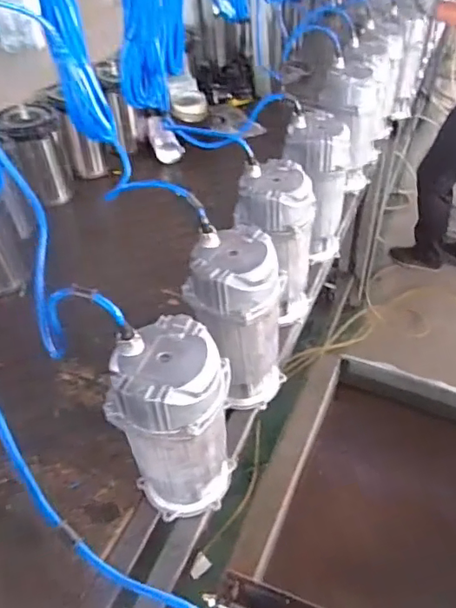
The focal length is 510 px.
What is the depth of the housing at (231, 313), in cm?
80.7
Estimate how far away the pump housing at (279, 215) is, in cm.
94.3
